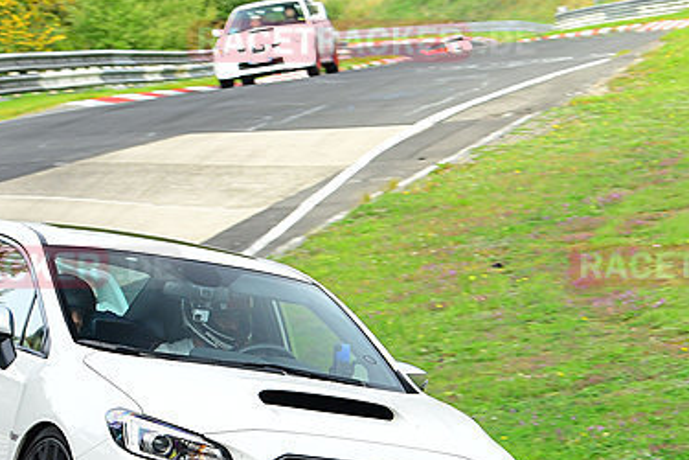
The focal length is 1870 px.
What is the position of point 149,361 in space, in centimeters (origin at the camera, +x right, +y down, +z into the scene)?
(-82, 55, 787)

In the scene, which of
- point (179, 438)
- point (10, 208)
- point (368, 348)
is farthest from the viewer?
point (10, 208)

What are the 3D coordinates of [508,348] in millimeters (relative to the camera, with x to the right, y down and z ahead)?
(1238, 897, 14100)

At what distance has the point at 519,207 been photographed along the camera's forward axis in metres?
19.1

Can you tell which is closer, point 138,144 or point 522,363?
point 522,363

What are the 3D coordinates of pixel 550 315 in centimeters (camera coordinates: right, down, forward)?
(164, 68, 1489)

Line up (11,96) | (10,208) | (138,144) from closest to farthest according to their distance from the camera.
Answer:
(10,208) → (138,144) → (11,96)

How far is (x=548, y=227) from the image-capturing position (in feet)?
59.1

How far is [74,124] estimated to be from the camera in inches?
1228

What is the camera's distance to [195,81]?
49.8 meters

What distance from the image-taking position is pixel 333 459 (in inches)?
290

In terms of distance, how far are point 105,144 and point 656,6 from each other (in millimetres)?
34224

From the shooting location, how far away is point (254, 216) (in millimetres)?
20212

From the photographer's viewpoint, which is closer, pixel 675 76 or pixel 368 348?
pixel 368 348

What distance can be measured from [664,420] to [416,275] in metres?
5.07

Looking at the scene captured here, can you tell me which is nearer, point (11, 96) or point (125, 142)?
point (125, 142)

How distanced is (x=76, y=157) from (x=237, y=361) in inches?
698

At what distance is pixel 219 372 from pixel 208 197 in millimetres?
13718

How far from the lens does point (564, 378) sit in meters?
13.2

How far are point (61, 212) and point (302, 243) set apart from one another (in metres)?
3.45

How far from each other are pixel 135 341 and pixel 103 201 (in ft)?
44.0

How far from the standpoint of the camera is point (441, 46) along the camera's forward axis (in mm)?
63010

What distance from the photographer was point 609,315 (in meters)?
14.7
